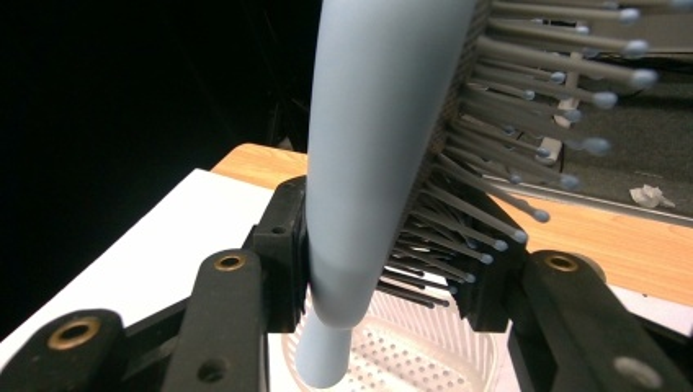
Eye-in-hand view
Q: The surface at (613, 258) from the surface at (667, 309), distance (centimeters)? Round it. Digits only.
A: 6
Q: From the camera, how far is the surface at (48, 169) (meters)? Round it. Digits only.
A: 0.95
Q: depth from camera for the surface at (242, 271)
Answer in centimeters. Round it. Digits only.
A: 7
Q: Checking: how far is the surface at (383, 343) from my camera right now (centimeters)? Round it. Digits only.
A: 30
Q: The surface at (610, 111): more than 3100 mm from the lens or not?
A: No.
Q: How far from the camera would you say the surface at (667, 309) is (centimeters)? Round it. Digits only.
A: 26
